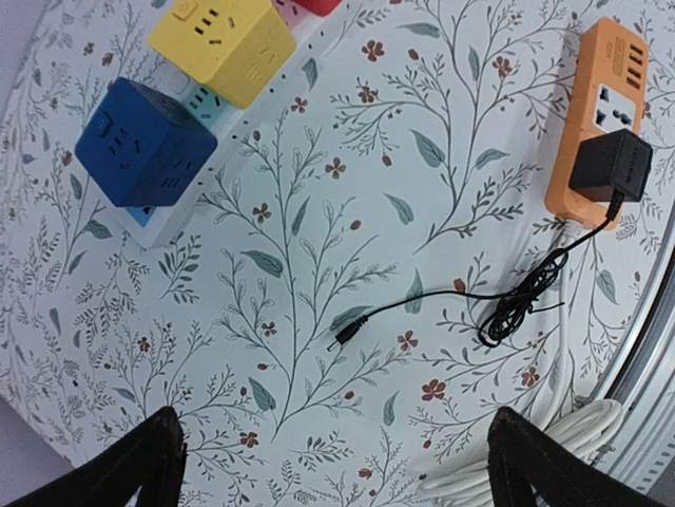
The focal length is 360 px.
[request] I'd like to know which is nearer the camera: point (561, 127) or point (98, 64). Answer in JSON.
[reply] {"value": "point (561, 127)"}
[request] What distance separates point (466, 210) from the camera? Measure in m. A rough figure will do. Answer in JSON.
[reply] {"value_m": 0.24}
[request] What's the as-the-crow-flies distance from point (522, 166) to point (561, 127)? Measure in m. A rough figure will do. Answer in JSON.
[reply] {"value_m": 0.05}
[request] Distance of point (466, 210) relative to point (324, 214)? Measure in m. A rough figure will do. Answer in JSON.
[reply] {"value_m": 0.10}
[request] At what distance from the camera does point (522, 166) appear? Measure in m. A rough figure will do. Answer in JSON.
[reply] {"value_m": 0.23}
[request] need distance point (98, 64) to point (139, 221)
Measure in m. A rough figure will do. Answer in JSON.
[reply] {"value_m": 0.19}
